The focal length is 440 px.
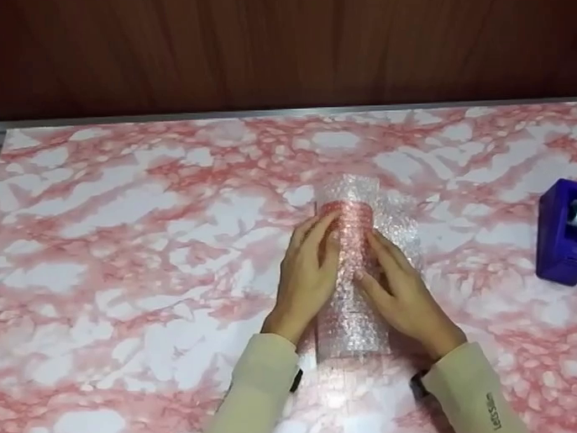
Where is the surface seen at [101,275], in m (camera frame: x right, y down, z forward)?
(-0.272, 0.085, 0.687)

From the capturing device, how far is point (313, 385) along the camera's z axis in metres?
0.608

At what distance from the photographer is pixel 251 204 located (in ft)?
2.401

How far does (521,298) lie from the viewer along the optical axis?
645 mm

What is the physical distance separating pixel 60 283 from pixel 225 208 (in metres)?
0.258

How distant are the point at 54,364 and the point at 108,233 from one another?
7.67 inches

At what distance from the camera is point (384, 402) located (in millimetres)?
595

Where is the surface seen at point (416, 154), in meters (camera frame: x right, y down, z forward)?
(0.230, -0.111, 0.771)

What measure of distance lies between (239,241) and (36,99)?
45.5 cm

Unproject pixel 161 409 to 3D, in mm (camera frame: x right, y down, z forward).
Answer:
(-163, 248, 604)

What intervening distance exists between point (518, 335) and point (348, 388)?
0.857ft

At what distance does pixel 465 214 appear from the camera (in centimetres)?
71.3

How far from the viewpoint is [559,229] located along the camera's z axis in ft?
2.096

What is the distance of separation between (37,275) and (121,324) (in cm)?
15.3

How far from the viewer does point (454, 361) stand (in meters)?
0.506

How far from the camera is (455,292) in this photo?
2.154 ft

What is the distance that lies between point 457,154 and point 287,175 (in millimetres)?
309

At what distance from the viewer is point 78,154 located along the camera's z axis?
792mm
